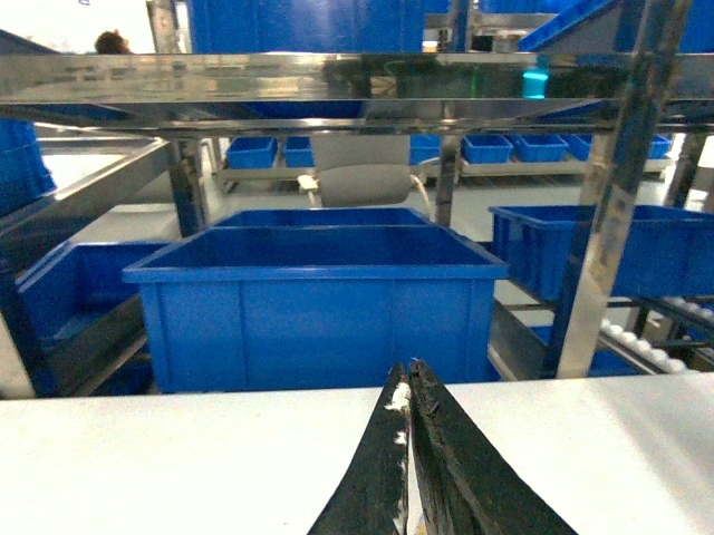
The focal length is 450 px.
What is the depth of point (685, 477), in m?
0.412
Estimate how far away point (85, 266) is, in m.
1.296
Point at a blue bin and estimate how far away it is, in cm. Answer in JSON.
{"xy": [271, 307], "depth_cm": 55.0}
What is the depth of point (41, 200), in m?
0.667
